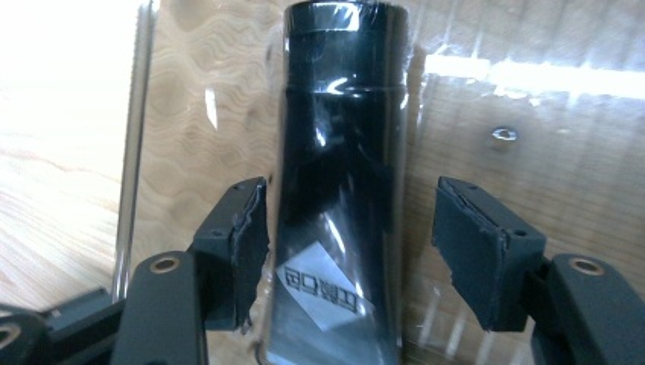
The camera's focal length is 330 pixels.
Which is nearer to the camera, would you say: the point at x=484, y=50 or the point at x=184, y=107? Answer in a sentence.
Out of the point at x=484, y=50 and the point at x=184, y=107, closest to the camera is the point at x=484, y=50.
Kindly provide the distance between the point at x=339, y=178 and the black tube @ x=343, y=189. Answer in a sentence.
A straight line from the point at x=339, y=178 to the black tube @ x=343, y=189 would be 0.3 cm long.
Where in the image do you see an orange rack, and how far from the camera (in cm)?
I can't see the orange rack here.
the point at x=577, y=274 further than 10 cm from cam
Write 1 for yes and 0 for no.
0
